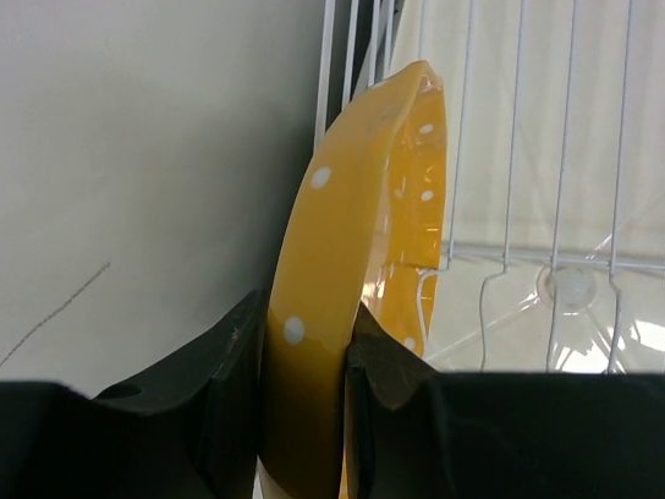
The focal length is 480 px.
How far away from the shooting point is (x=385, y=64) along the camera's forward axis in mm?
337

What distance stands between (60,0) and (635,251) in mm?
339

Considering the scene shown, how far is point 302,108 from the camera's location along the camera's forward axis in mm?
415

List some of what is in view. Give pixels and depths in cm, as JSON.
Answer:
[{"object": "plate", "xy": [349, 243], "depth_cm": 11.0}]

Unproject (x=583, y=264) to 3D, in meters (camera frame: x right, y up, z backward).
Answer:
(0.163, -0.010, -0.312)

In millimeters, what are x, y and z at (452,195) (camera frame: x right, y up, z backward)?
(83, 37, -331)

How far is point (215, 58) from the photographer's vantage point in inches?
11.61

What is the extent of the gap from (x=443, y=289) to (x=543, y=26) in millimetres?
187

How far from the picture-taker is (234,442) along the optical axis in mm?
91

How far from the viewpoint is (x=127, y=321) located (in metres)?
0.299

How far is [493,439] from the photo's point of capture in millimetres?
31

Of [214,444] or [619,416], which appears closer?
[619,416]

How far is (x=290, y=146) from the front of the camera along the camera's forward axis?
41.9 centimetres

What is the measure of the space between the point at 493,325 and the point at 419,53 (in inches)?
7.64

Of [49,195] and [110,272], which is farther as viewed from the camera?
[110,272]

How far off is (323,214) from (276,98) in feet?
0.935

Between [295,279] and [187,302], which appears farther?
[187,302]

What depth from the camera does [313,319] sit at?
0.106 meters
